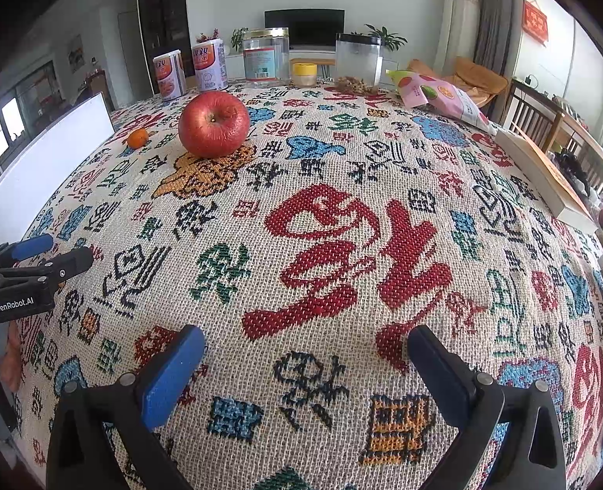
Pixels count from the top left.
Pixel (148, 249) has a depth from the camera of 14 cm.
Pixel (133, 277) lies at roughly 13 cm from the camera.
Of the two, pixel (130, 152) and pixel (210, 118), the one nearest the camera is pixel (210, 118).
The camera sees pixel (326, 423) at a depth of 8 cm.
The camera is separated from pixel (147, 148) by 25 cm.
